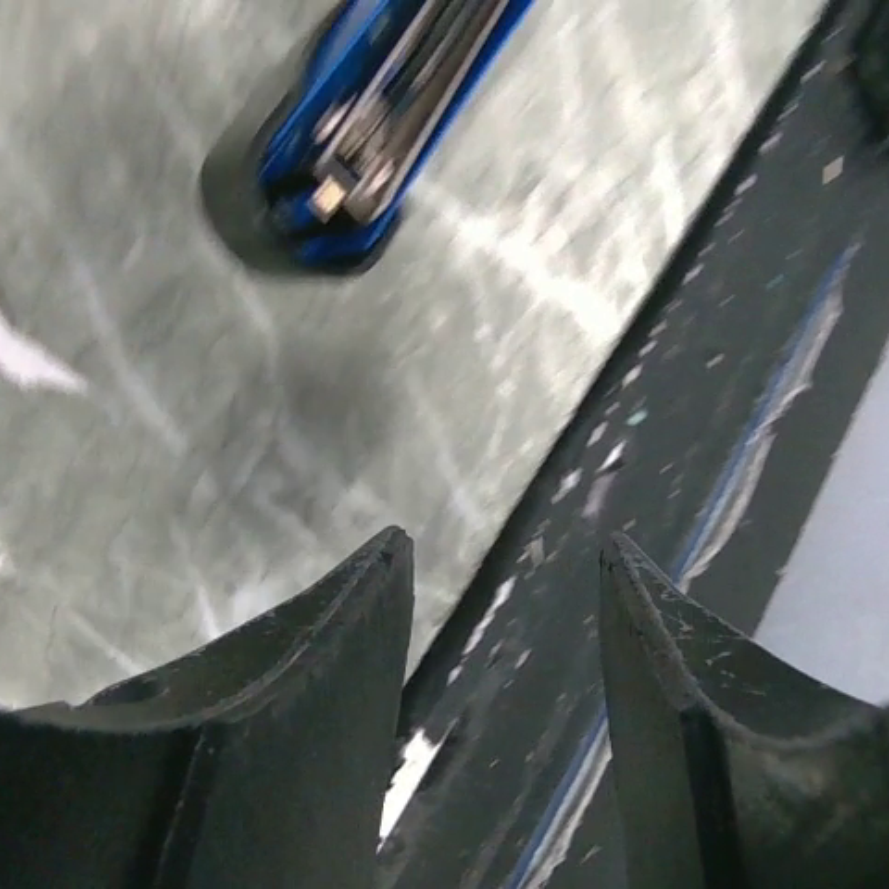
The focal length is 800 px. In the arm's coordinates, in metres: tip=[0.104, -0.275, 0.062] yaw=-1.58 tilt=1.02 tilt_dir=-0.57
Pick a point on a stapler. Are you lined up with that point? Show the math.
Stapler: pixel (399, 56)
Going straight down, the gripper lands at: (360, 506)
Error right in the picture ~ -0.016 m, ignoring height (the point only appears right of the landing spot because of the viewpoint)
Error up in the picture ~ 0.087 m
Picture right, in the arm's axes = (cos(yaw), sin(yaw)) = (cos(-1.58), sin(-1.58)) = (-0.009, -1.000)
Picture up, in the arm's axes = (-sin(yaw), cos(yaw)) = (1.000, -0.009)
Move = error right * picture right + error up * picture up = -0.016 * (-0.009, -1.000) + 0.087 * (1.000, -0.009) = (0.087, 0.015) m
New position = tip + move = (0.104, -0.275) + (0.087, 0.015) = (0.191, -0.260) m
Distance to move = sqrt(0.087**2 + 0.015**2) = 0.088 m
Lined up (within 0.02 m)? 0.088 >= 0.02, so no
